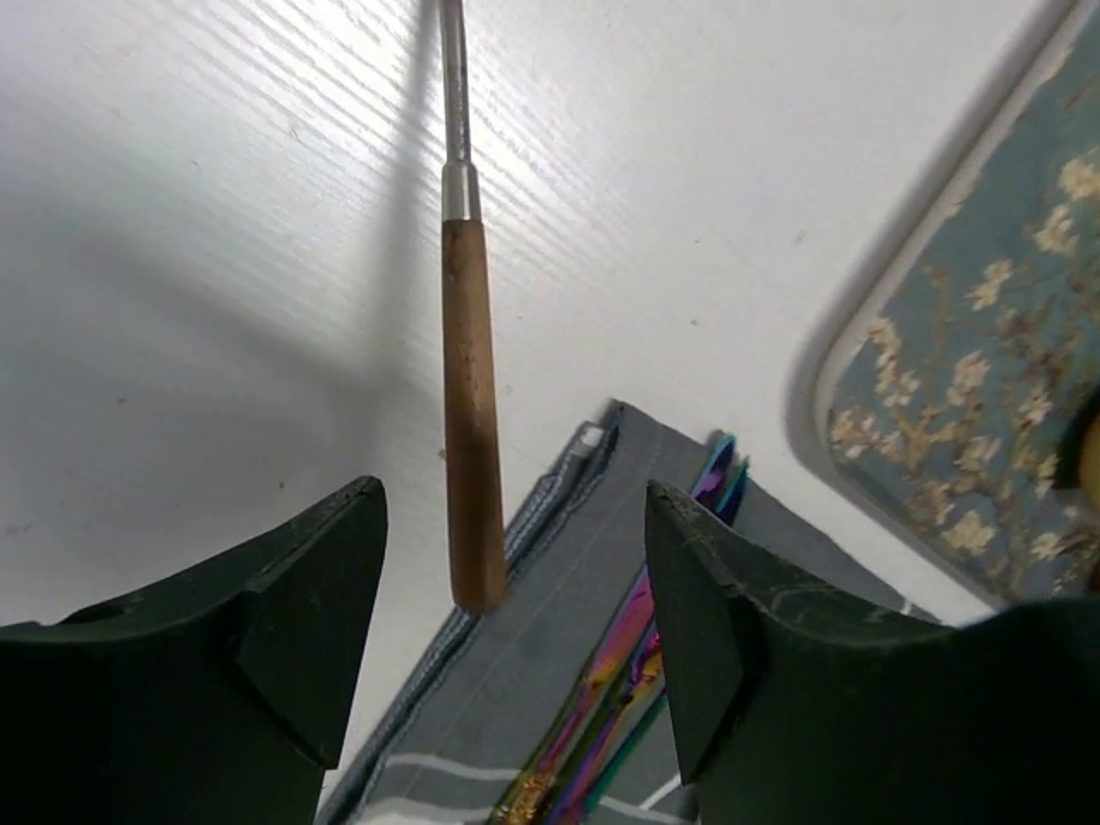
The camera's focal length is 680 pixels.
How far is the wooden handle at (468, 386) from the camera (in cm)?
17.0
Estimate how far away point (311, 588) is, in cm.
10.3
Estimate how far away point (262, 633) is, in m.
0.085
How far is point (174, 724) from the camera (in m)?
0.065
